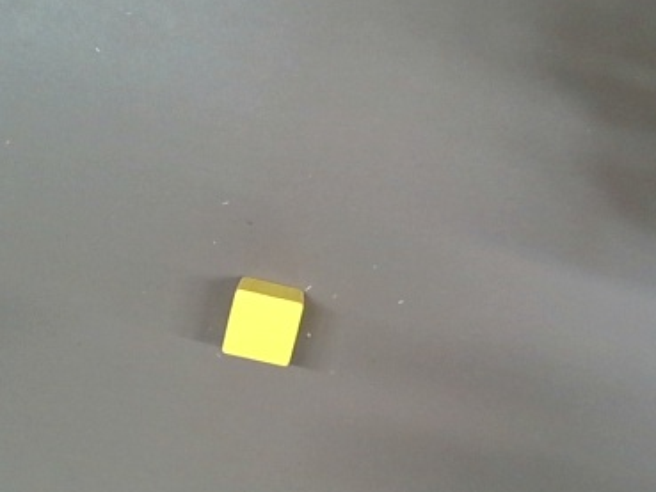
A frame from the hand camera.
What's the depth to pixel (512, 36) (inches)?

Approximately 20.2 inches.

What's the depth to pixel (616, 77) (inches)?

Approximately 20.4 inches.

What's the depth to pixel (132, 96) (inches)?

Approximately 20.3 inches.

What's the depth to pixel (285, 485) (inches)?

Approximately 22.1 inches.

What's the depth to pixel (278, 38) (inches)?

Approximately 20.2 inches.

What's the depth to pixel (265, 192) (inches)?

Approximately 20.8 inches.

